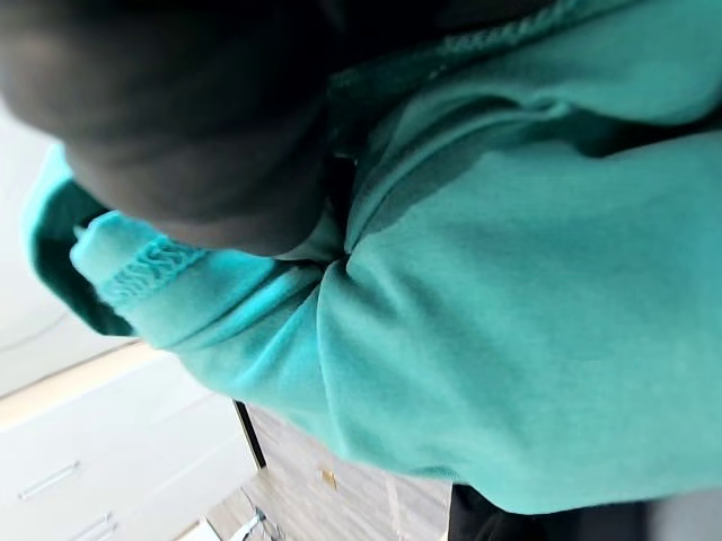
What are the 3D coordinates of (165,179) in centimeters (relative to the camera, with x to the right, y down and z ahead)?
(-4.0, -2.3, 7.4)

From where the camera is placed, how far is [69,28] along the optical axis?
4.8cm

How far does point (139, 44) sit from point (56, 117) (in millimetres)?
24

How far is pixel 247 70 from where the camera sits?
84mm

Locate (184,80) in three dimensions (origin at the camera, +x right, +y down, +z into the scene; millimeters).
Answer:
(-32, -38, 64)

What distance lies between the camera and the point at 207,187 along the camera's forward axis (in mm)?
81

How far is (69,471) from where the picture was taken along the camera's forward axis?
3.763 ft

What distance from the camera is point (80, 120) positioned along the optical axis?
60 mm

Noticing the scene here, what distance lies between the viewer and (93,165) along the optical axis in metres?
0.071

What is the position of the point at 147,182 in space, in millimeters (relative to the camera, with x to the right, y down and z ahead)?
(-45, -22, 74)

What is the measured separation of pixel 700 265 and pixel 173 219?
0.127 meters

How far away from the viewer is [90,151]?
0.222 ft

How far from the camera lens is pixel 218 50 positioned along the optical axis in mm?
62

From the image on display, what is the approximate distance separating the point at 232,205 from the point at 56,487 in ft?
5.210

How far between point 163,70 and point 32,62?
19 millimetres

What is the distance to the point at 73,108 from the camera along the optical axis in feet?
0.192
